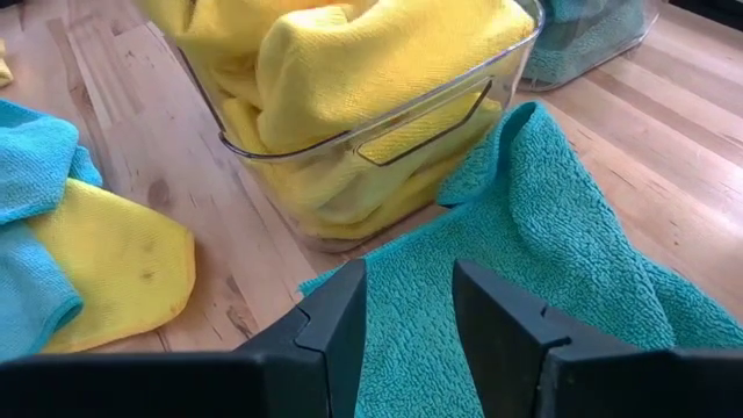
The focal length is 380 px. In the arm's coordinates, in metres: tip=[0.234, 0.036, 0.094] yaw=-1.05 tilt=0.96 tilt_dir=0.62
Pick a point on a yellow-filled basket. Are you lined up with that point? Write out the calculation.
Yellow-filled basket: pixel (383, 116)
Going straight down, the gripper lands at: (426, 364)
Offset right in the picture: about -0.010 m
Offset up in the picture: about 0.085 m
Picture right, in the arm's axes = (cos(yaw), sin(yaw)) = (cos(-1.05), sin(-1.05)) = (0.498, -0.867)
Picture up, in the arm's axes = (-sin(yaw), cos(yaw)) = (0.867, 0.498)
Move = offset right * picture right + offset up * picture up = -0.010 * (0.498, -0.867) + 0.085 * (0.867, 0.498) = (0.069, 0.051) m
Goal = tip + move = (0.234, 0.036) + (0.069, 0.051) = (0.303, 0.087) m
Distance to move = sqrt(0.069^2 + 0.051^2) = 0.086 m
Lined up (within 0.02 m)? 0.086 >= 0.02, so no
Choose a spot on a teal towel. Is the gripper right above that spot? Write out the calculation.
Teal towel: pixel (546, 279)
Going straight down, the gripper lands at: (426, 364)
Offset right in the picture: about 0.070 m
Offset up in the picture: about 0.041 m
Picture right, in the arm's axes = (cos(yaw), sin(yaw)) = (cos(-1.05), sin(-1.05)) = (0.498, -0.867)
Picture up, in the arm's axes = (-sin(yaw), cos(yaw)) = (0.867, 0.498)
Move = offset right * picture right + offset up * picture up = 0.070 * (0.498, -0.867) + 0.041 * (0.867, 0.498) = (0.070, -0.040) m
Goal = tip + move = (0.234, 0.036) + (0.070, -0.040) = (0.304, -0.004) m
Distance to move = sqrt(0.070^2 + (-0.040)^2) = 0.081 m
Lined up (within 0.02 m)? 0.081 >= 0.02, so no
